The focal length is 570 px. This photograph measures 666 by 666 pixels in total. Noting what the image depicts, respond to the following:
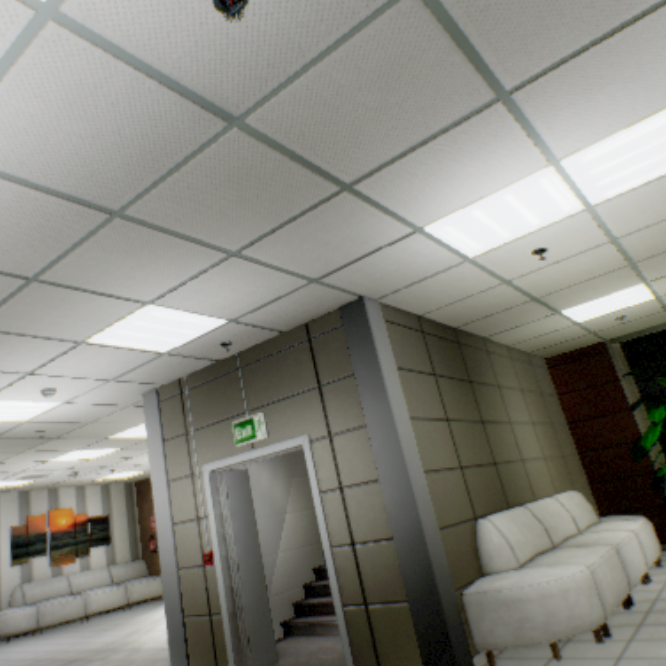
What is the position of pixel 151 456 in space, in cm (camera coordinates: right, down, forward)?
(-231, 155, 693)

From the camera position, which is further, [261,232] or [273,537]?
[273,537]

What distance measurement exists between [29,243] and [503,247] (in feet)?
12.5

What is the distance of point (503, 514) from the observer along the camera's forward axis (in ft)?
20.5

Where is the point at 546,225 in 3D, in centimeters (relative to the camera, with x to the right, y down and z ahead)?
(172, -89, 492)

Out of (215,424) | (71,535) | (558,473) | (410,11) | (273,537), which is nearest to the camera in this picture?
(410,11)

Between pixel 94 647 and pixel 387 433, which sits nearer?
pixel 387 433

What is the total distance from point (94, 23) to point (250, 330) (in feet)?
12.8

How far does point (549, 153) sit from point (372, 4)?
1.93 metres

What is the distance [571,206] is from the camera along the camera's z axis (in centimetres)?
462

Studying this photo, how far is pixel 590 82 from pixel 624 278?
4215 mm

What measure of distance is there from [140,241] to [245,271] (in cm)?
99

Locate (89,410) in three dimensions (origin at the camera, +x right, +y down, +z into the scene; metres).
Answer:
(-3.35, 1.05, 7.42)

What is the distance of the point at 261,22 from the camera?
2228 mm

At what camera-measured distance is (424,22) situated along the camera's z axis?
246 centimetres

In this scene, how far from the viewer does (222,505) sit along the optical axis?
6.32m

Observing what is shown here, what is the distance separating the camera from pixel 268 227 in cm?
382

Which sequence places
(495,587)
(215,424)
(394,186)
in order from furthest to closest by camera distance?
(215,424)
(495,587)
(394,186)

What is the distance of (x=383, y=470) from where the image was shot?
516cm

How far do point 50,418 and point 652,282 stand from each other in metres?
7.88

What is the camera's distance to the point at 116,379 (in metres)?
6.37

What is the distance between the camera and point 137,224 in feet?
11.1

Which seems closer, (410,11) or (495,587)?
(410,11)
